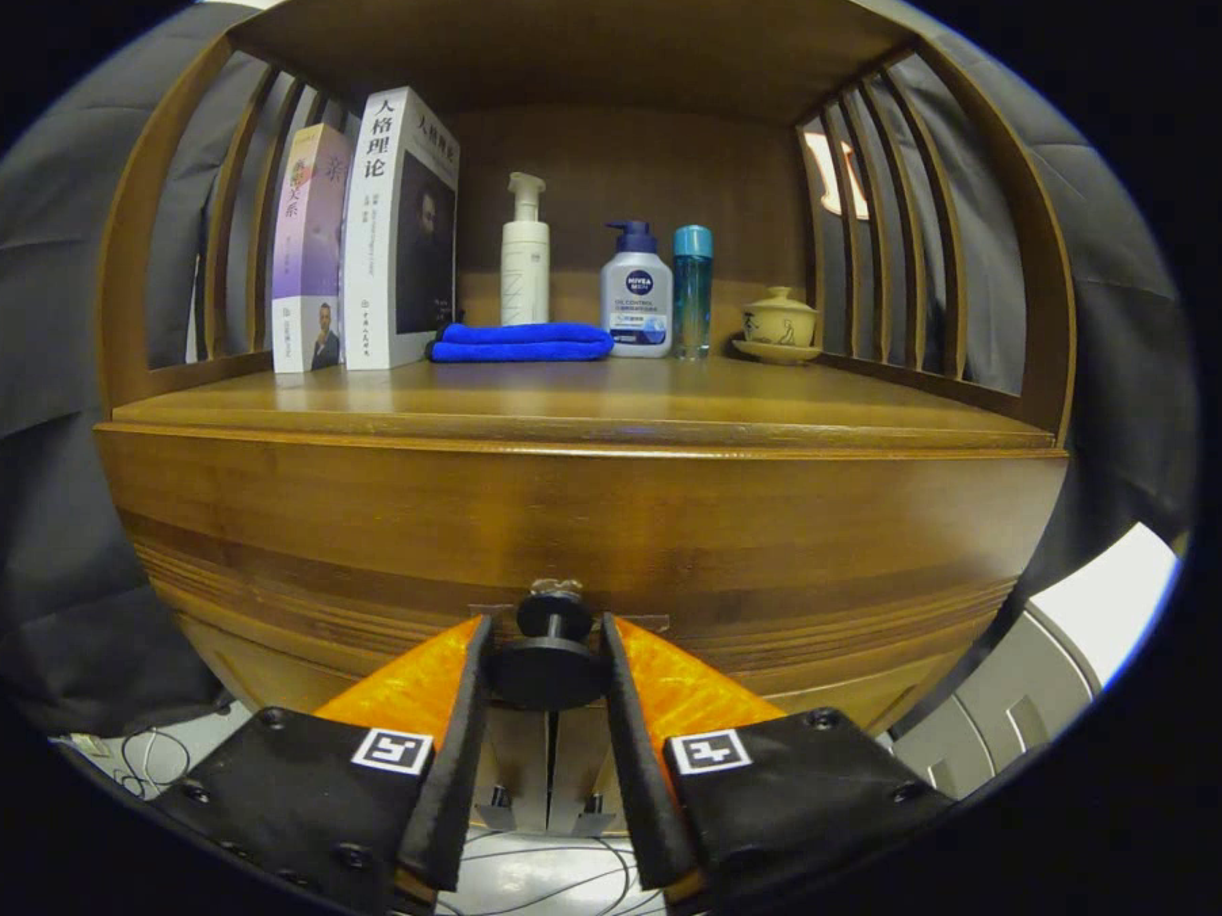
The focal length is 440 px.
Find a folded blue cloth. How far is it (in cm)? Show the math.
Position in the image: (522, 342)
Edge pixels: (432, 343), (614, 341)
Apparent size = √((614 - 432)² + (343 - 341)²) = 182 px
Real size ≈ 13.4 cm
Depth = focal length · real size / apparent size = 440 · 13.4 / 182 = 32.4 cm
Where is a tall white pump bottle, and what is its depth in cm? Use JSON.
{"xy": [524, 252], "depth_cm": 34.6}
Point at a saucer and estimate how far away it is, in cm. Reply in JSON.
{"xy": [776, 355], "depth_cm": 35.8}
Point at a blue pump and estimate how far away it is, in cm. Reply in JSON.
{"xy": [637, 293], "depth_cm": 34.1}
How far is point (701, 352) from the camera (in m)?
0.381
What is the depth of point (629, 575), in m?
0.136
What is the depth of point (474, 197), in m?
0.423
